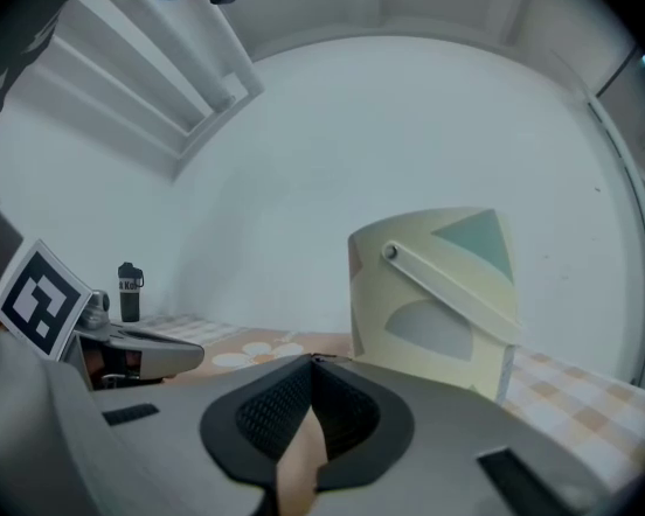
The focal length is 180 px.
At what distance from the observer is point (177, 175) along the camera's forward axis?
2.403ft

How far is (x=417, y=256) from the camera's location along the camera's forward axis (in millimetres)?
112

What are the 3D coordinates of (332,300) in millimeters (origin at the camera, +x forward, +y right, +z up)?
(477, 28, -117)

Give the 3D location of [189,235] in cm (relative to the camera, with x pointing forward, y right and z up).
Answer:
(63.2, -55.7, 10.3)

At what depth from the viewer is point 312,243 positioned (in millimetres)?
515

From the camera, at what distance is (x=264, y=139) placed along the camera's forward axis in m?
0.625

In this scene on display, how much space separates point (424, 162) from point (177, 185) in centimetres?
109.9

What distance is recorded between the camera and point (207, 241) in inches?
23.75

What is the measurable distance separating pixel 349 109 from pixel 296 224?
1.682 ft

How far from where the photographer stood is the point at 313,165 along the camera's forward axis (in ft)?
1.829

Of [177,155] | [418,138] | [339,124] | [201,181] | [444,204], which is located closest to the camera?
[444,204]

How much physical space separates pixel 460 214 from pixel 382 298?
8.3 cm

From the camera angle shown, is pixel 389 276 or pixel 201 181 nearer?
pixel 389 276

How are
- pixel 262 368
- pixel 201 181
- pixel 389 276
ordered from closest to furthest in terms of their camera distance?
pixel 262 368 → pixel 389 276 → pixel 201 181

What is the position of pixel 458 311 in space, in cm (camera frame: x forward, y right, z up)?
(9.4, 8.7, -3.2)

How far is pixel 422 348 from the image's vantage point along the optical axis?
10.3 centimetres

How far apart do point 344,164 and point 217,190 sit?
0.504 metres

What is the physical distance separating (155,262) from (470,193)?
1280mm

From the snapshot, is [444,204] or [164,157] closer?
[444,204]

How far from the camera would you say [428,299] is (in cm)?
10.5

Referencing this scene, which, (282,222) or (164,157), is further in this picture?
(164,157)

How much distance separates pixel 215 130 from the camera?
72.0 centimetres

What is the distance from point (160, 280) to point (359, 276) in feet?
3.102
